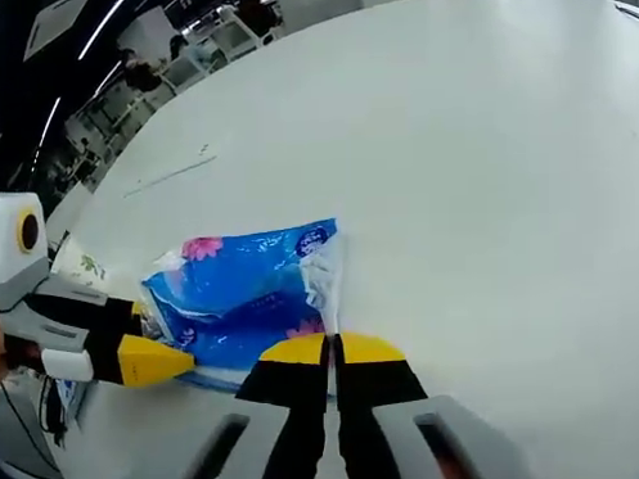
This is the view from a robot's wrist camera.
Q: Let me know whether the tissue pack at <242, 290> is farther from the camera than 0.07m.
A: Yep
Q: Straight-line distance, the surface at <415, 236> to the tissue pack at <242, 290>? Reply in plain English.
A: My estimate is 0.105m.
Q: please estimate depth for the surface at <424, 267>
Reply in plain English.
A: The depth is 0.136m.
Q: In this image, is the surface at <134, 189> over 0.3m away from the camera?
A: Yep
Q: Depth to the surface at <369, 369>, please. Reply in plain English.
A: Its depth is about 0.083m.
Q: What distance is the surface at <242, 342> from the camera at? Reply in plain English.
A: I'd say 0.144m.
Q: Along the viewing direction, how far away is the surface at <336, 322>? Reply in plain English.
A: About 0.130m.
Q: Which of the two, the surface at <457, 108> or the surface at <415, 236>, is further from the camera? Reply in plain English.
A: That would be the surface at <457, 108>.
